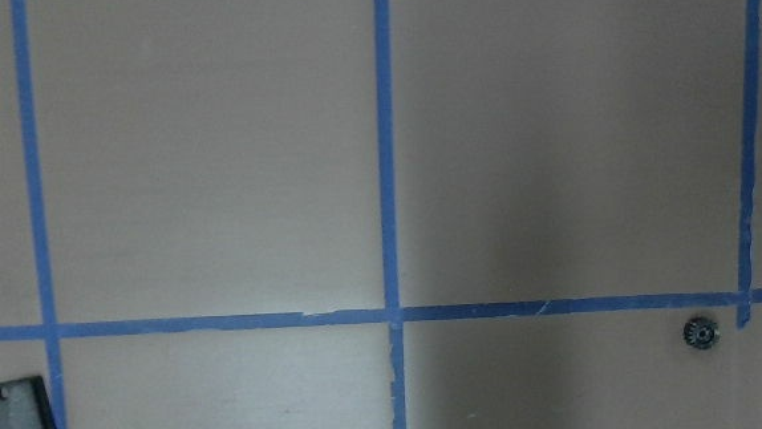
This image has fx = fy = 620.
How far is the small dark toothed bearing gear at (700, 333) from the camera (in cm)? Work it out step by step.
Actual span ~ 2.4 cm
Edges: (684, 333), (718, 333)
Span in the image = 718 - 684 = 34 px
Distance from the camera = focal length * actual span / span in the image = 620 * 2.4 / 34 = 43.8 cm
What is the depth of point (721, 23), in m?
0.40
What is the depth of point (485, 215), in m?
0.42
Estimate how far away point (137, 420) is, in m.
0.44
